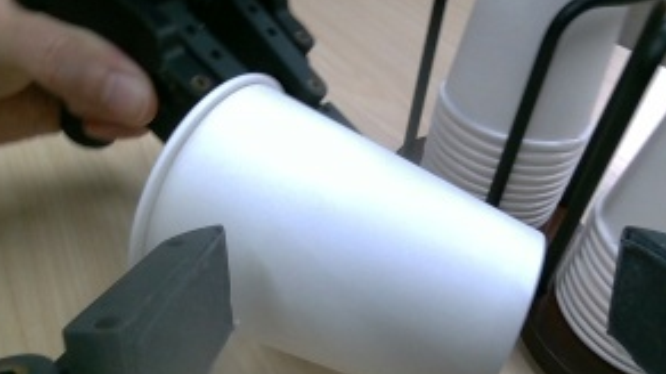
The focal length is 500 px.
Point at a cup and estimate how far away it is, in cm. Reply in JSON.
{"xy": [340, 245], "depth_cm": 11.7}
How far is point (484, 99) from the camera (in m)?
0.212
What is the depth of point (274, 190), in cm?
11.8
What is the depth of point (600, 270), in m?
0.185
